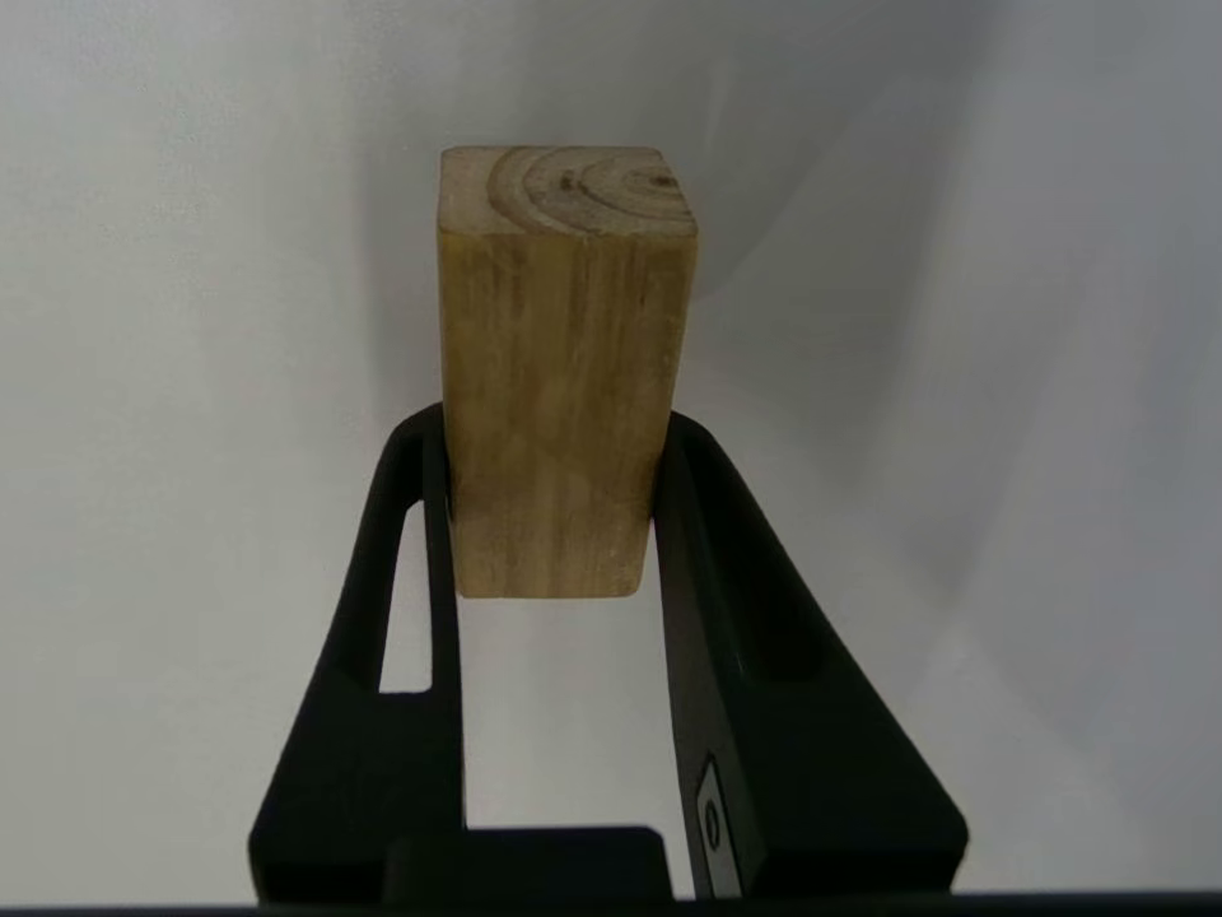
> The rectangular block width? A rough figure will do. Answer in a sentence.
Side to side, the width of the rectangular block is about 3 cm.
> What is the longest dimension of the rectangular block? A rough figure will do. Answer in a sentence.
Based on the photo, the length of the rectangular block is estimated at 6 cm.
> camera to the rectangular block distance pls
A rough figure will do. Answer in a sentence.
The camera is separated from the rectangular block by 9 cm.
